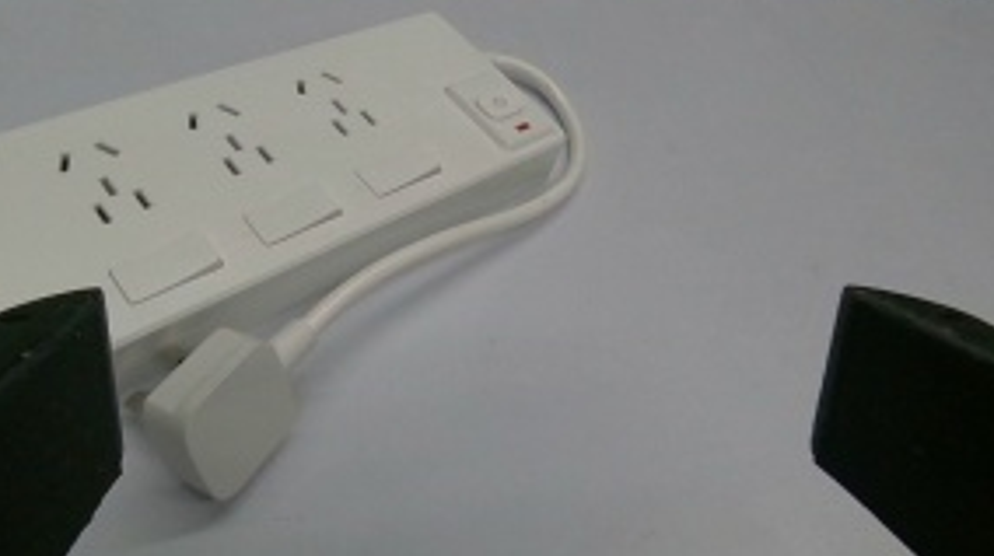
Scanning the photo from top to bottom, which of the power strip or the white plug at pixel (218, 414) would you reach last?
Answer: the white plug
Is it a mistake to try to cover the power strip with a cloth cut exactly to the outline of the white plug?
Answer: yes
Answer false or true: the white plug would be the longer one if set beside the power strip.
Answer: false
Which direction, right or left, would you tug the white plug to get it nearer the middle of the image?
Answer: right
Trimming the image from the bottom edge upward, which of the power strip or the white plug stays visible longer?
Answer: the power strip
